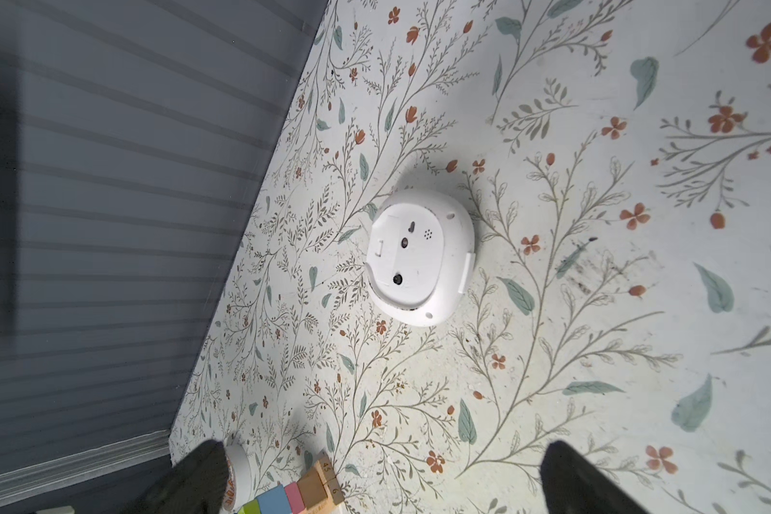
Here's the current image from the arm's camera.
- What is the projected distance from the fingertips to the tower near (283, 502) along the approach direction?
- 14.3 cm
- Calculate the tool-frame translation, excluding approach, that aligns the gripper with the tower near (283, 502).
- 10.4 cm left, 26.9 cm down
